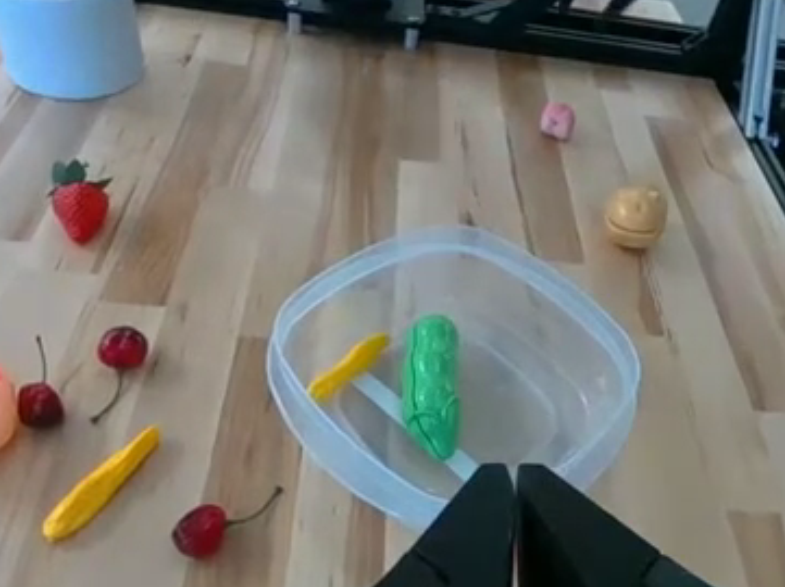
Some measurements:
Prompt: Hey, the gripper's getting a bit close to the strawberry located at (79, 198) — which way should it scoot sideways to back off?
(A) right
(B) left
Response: A

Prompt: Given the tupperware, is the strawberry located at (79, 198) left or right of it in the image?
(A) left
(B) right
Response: A

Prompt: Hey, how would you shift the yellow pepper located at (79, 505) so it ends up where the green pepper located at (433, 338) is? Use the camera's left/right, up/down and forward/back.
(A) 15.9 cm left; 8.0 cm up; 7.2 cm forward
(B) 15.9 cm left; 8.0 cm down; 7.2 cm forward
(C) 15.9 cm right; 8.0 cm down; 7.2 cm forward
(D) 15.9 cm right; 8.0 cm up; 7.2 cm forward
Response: D

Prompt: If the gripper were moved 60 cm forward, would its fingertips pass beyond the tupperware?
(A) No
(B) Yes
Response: B

